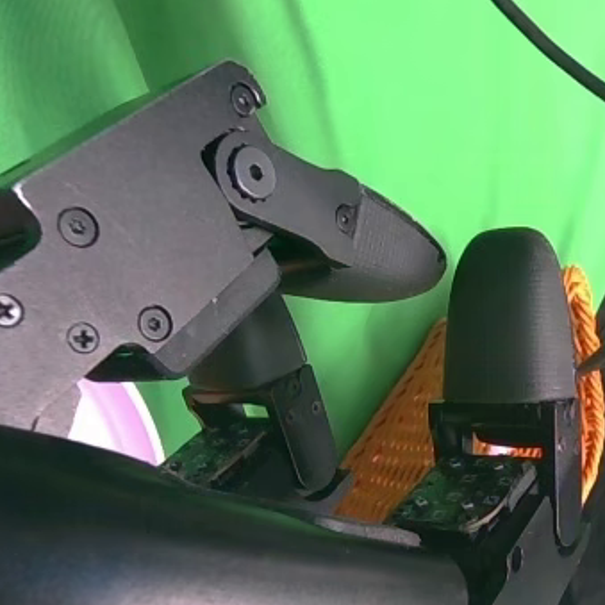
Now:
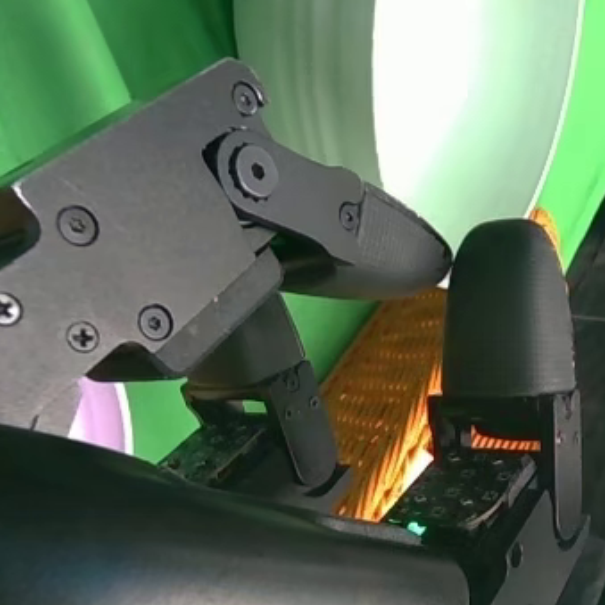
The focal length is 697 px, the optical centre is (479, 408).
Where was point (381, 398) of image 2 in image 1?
[416, 461]
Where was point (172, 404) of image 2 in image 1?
hidden
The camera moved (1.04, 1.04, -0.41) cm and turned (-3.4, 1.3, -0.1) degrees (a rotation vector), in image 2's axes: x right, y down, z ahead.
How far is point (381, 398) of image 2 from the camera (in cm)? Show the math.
Same point in image 1: (416, 461)
Lens distortion: small
Without the rotation = (416, 461) rotated by (3.4, -1.3, 0.1) degrees = (400, 419)
Shift in y = 419 - 398 = 21 px
Pixels from centre = 419 - 408 = 11 px
Depth = (focal length * move down - pixels from centre * move ahead) / shift = (697 * 1.04 - 11 * (-0.41)) / 21 = (724.88 - (-4.51)) / 21 = 729.39 / 21 = 34.7 cm
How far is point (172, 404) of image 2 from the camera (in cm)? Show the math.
Same point in image 1: hidden, so can't triangulate
Depth: about 28.2 cm
